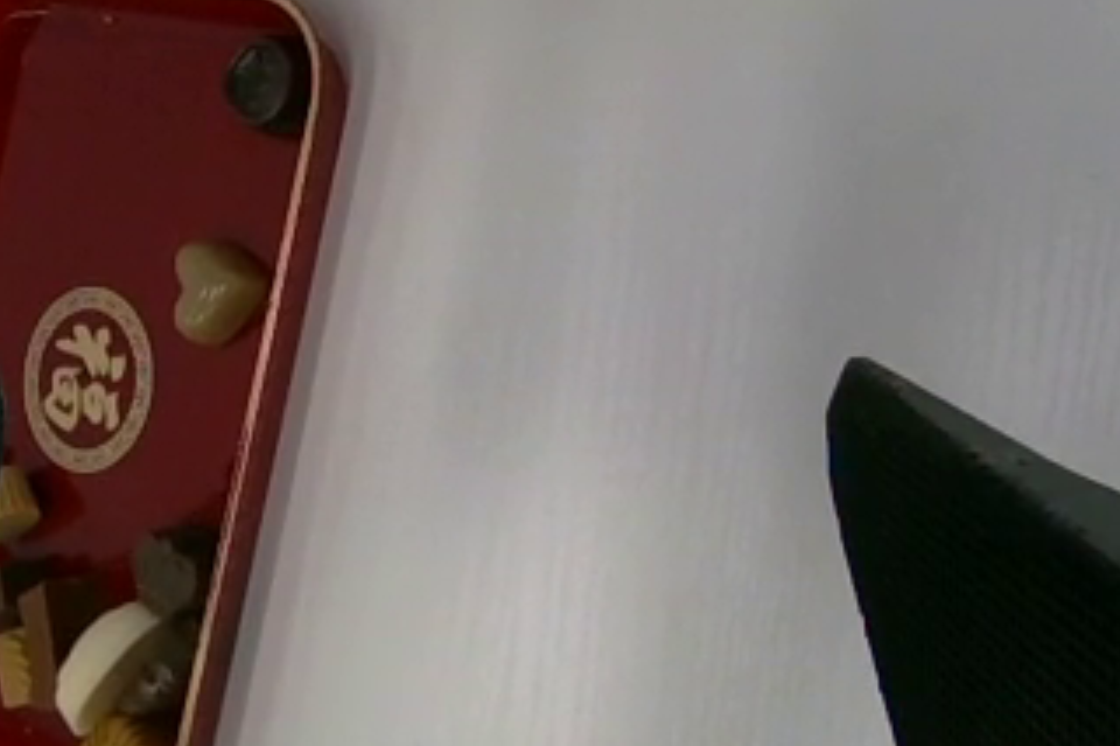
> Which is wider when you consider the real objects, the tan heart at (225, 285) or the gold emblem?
the gold emblem
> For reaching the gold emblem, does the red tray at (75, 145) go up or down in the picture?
down
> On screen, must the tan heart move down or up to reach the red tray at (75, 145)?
up
